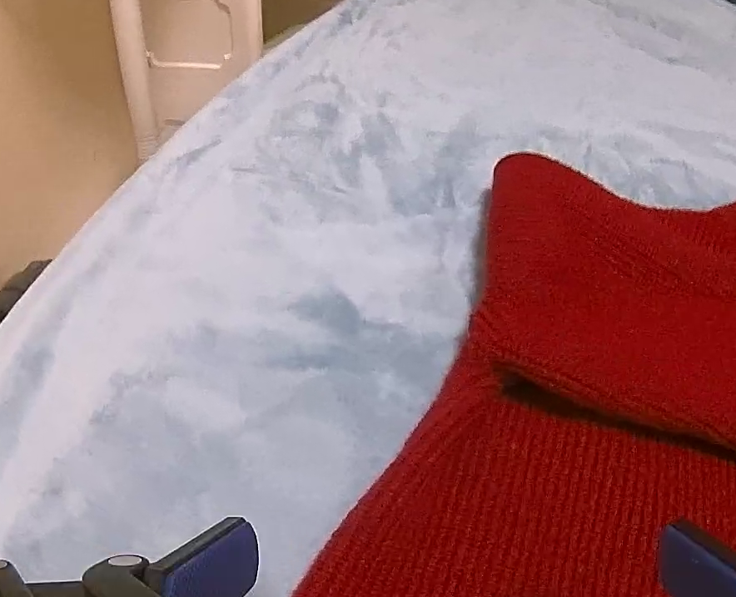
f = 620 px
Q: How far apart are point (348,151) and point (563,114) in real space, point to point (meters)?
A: 0.205 meters
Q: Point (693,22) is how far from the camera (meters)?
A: 0.783 meters
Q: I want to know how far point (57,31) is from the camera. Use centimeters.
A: 75.9 centimeters
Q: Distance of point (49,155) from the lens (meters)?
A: 0.829 meters
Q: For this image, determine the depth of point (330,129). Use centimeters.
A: 45.7 centimeters
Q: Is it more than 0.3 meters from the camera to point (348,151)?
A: yes
